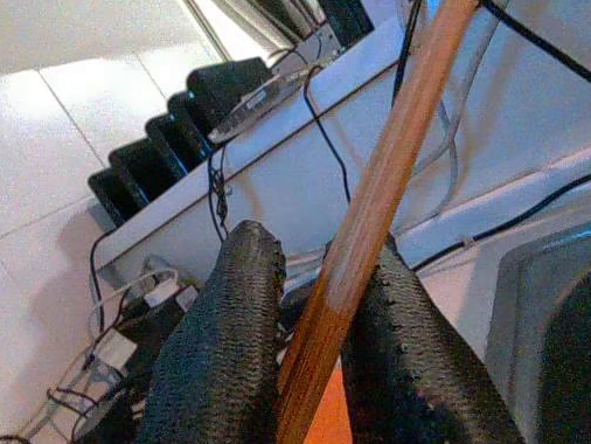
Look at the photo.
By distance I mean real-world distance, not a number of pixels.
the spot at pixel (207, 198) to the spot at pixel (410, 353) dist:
0.597 m
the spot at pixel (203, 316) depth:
0.069 m
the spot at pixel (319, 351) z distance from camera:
0.080 m
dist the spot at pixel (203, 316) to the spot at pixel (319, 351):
0.022 m
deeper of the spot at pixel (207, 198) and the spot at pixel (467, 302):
The spot at pixel (207, 198)
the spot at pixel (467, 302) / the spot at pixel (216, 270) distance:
0.361 m
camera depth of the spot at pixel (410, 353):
0.065 m
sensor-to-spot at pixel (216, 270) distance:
0.081 m
